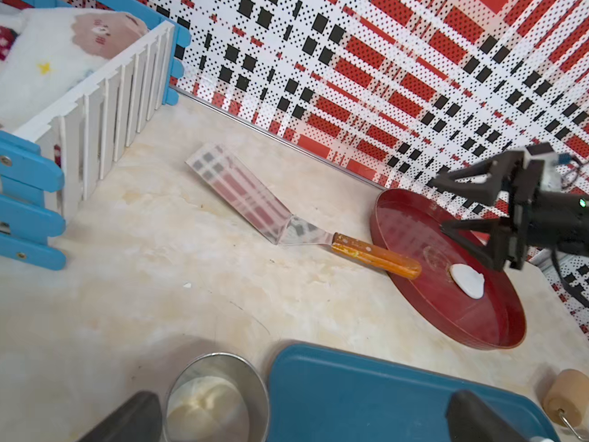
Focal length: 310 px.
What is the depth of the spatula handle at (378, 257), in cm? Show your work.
True size ≈ 12.4 cm
Opposite edges: (332, 241), (420, 272)
Size in the image = √((420 - 332)² + (272 - 241)²) = 93 px
Depth = focal length × true size / size in the image = 310 × 12.4 / 93 = 41.3 cm
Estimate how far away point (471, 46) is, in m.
0.49
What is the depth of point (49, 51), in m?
0.26
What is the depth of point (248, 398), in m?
0.23
